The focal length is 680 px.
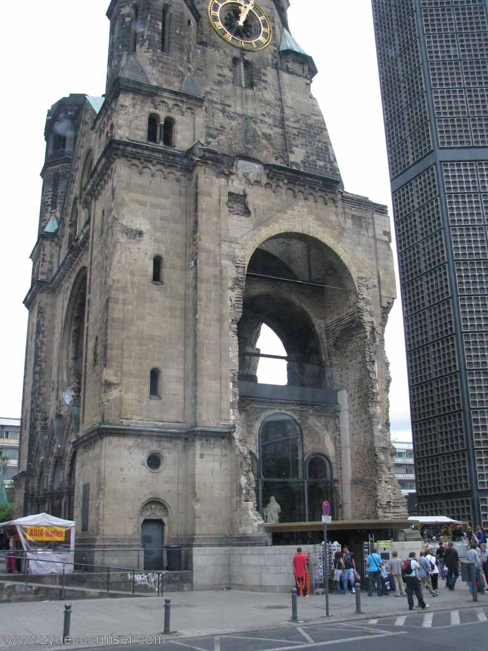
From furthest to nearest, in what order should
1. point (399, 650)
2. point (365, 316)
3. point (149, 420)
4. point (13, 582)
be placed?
point (365, 316)
point (149, 420)
point (13, 582)
point (399, 650)

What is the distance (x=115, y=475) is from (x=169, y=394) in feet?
12.6

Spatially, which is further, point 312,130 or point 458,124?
point 458,124

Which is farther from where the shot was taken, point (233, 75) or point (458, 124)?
point (458, 124)

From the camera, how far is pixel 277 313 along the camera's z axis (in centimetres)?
3641

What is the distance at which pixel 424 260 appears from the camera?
42875mm

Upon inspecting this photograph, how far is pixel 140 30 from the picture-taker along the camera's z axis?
3253 cm

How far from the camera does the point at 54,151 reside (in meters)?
47.1

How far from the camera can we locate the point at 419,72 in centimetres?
4506

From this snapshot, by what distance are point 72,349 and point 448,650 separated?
94.4ft

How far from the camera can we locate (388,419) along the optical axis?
30.9 metres

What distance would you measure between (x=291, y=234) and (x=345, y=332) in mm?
5482

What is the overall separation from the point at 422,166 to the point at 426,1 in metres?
11.9

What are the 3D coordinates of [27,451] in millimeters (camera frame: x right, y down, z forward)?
(-12366, 7172, 38781)

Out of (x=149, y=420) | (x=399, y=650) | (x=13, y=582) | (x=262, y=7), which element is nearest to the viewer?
(x=399, y=650)

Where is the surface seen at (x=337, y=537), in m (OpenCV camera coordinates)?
(3.56, 8.10, 25.92)

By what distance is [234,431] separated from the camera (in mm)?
26266

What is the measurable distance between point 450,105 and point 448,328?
1479 cm

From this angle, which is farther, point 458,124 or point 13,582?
point 458,124

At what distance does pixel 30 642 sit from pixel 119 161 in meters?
20.4

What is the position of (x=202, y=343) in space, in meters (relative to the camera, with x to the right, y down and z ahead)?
(-1.65, 0.72, 26.91)

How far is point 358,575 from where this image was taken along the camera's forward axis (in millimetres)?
19750

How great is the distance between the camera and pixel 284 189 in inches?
1268
